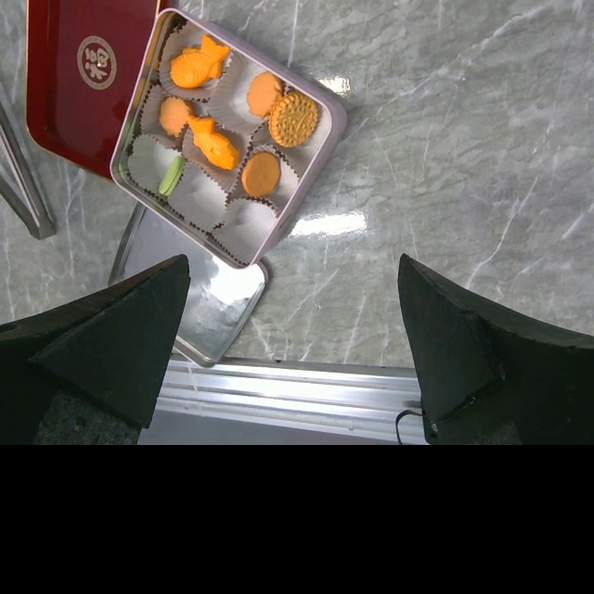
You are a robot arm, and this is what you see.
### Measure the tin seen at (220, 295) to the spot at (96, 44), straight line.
about 12.4in

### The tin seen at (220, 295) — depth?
about 17.5in

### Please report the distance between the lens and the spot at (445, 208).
about 13.1in

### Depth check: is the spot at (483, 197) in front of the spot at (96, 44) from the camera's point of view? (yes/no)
yes

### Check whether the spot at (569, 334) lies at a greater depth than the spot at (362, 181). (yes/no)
no

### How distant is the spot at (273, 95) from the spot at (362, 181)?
about 4.5in

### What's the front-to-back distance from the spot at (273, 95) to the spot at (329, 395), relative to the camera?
about 4.4in

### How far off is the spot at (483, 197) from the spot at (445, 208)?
about 1.3in

